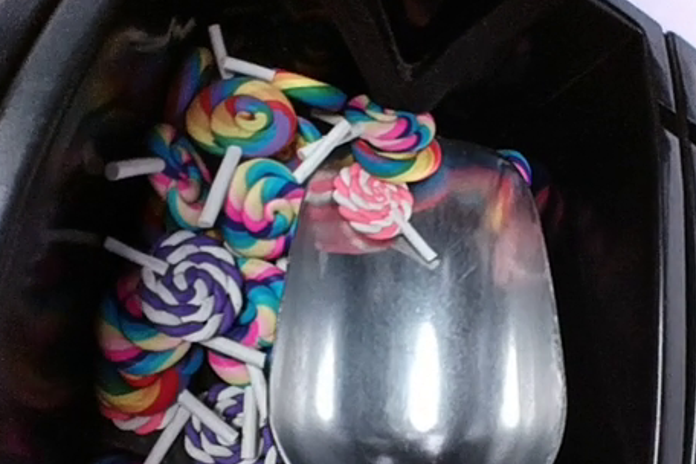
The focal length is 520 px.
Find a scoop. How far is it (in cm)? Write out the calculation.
Position in the image: (417, 377)
Edges: (270, 423), (564, 388)
Size in pixels = sqrt((564 - 270)^2 + (423 - 388)^2) = 296 px
Physical size ≈ 5.8 cm
Depth = focal length * physical size / size in pixels = 520 * 5.8 / 296 = 10.2 cm
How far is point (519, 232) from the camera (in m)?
0.112
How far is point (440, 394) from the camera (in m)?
0.096
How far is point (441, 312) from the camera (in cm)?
10.3
